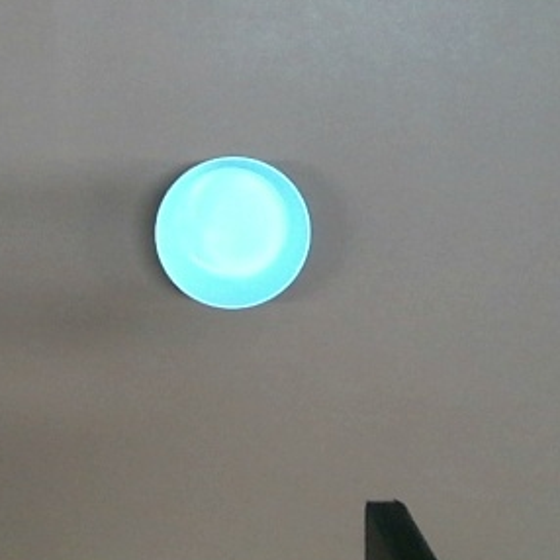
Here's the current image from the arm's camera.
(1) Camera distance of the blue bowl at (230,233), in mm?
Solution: 617 millimeters
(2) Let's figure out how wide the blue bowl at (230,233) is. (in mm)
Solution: 126 millimeters
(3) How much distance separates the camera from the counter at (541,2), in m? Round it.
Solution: 0.58 meters
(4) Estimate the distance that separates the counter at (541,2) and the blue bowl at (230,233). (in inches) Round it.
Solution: 12 inches
